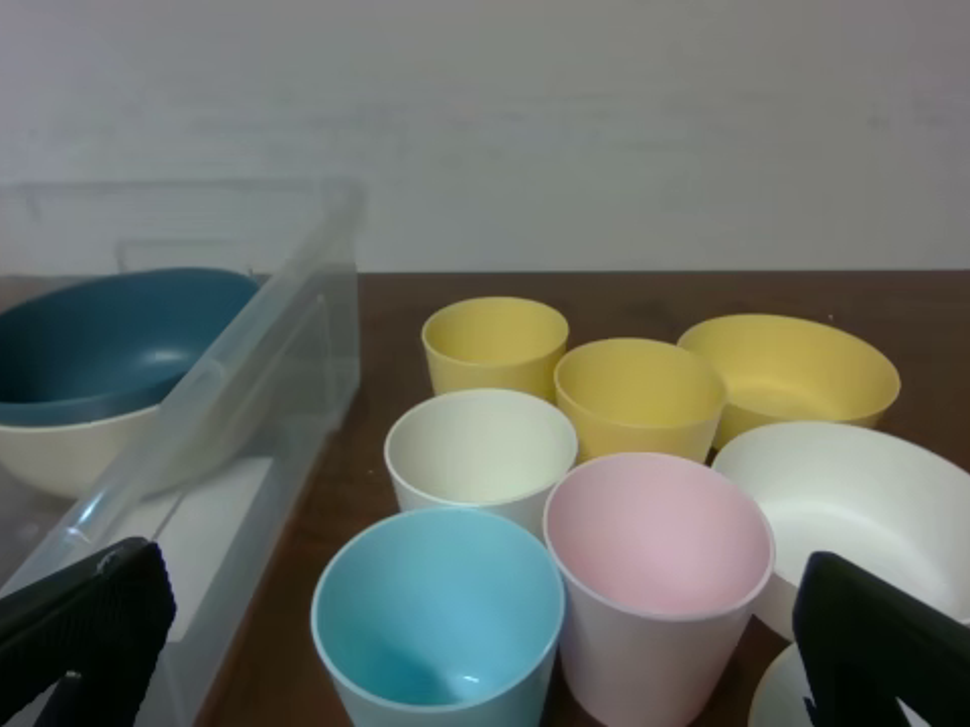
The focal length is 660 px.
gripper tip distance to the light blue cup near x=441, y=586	15.7 cm
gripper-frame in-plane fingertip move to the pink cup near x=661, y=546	Right 7.4 cm, down 10.4 cm
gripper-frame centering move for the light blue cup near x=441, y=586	Left 1.2 cm, down 10.7 cm
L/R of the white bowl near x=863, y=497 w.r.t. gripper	Right
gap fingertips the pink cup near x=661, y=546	18.6 cm
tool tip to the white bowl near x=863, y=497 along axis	19.5 cm
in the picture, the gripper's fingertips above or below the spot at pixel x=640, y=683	Above
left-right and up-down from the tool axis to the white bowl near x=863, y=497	Right 19.2 cm, down 12.4 cm
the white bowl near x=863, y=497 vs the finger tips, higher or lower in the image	Higher
